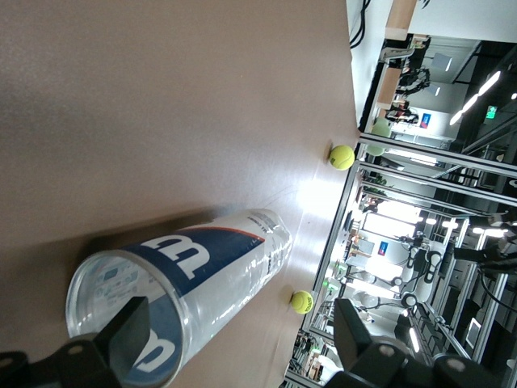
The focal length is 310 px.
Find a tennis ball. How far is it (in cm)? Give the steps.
Pixel: (342, 158)
Opposite edges: (341, 145), (341, 170)
Size in pixels = 170 - 145 = 25 px
Real size: about 6.8 cm
Distance = focal length * real size / size in pixels = 310 * 6.8 / 25 = 84.3 cm
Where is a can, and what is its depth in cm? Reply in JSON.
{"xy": [198, 274], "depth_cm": 17.9}
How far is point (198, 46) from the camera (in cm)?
21.0
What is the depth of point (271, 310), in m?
0.731
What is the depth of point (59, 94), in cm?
13.4
